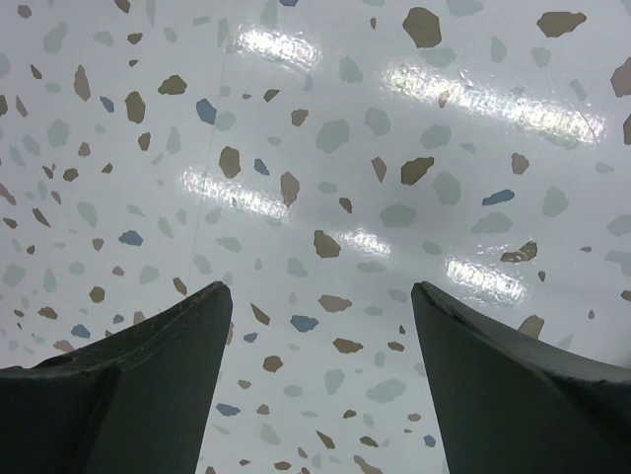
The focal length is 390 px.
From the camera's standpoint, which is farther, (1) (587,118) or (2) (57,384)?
(1) (587,118)

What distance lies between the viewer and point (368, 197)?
223 millimetres

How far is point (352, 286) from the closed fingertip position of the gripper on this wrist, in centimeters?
9.5

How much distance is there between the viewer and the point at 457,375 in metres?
0.10

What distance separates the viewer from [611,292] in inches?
8.10

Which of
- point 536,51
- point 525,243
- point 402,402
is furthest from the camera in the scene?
point 402,402

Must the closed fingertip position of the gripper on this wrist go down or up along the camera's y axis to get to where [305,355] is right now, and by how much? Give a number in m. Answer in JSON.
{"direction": "down", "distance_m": 0.058}

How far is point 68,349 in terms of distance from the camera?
1.044 feet

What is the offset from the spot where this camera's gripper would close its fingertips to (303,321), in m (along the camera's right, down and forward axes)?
(-0.012, 0.034, 0.107)

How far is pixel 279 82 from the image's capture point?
217mm

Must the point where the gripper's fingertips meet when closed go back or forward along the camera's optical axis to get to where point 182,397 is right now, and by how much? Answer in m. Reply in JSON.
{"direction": "back", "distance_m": 0.049}

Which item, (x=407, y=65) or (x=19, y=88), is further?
(x=19, y=88)

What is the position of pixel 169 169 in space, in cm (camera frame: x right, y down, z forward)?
(-9.9, -4.7, 24.9)

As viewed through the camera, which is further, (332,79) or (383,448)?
(383,448)

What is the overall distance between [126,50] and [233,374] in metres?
0.23

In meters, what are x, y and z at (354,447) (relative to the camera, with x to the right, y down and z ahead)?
(0.022, 0.146, 0.276)

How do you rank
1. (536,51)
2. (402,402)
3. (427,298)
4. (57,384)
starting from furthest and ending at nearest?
(402,402), (536,51), (427,298), (57,384)

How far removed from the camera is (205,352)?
0.12 m

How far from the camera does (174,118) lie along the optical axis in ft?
0.78

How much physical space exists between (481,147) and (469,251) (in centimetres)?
5.7

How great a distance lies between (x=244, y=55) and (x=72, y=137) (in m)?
0.14

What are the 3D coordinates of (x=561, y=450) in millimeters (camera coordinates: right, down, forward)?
(37, 33, 60)

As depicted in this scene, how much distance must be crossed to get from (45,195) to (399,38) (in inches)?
10.39

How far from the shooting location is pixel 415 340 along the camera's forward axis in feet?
0.79

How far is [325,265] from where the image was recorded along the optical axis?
0.24 metres

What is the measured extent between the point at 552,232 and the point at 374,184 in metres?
0.10

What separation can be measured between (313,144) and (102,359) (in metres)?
0.17
